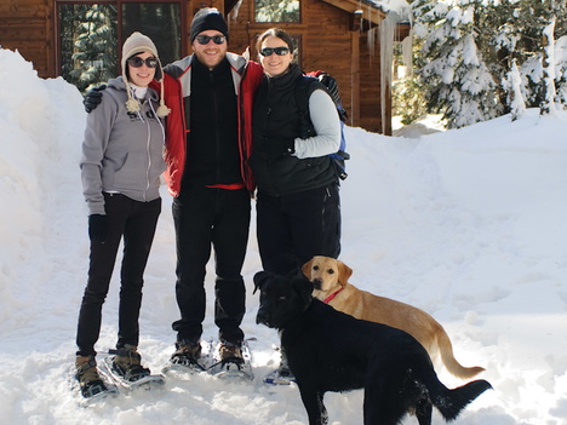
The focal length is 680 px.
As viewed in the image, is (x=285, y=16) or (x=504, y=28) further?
(x=504, y=28)

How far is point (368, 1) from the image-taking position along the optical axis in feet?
47.7

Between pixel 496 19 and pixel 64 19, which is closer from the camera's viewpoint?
pixel 64 19

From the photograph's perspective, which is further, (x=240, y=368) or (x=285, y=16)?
(x=285, y=16)

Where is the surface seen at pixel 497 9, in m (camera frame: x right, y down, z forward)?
(5.69, -5.43, 18.39)

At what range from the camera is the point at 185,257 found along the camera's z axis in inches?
155

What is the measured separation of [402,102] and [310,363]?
22.9 metres

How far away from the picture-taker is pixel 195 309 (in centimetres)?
399

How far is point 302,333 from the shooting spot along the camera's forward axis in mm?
3293

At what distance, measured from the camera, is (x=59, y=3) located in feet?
37.8

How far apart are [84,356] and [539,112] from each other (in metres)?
12.5

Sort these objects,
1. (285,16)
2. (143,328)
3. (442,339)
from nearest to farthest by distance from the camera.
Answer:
1. (442,339)
2. (143,328)
3. (285,16)

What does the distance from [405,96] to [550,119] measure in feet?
38.9

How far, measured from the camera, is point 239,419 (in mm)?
3445

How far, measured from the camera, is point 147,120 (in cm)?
373

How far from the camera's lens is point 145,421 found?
3.30m

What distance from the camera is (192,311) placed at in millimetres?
3982

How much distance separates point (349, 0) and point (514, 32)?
6.36 m

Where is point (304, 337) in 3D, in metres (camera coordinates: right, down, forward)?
(0.10, 0.59, 3.27)

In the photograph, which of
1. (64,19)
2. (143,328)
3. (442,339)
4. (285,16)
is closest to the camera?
(442,339)

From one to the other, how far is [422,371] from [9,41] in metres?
10.6

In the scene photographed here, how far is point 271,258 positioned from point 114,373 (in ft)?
3.65

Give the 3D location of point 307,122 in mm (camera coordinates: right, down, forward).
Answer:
(131, -503, 3828)
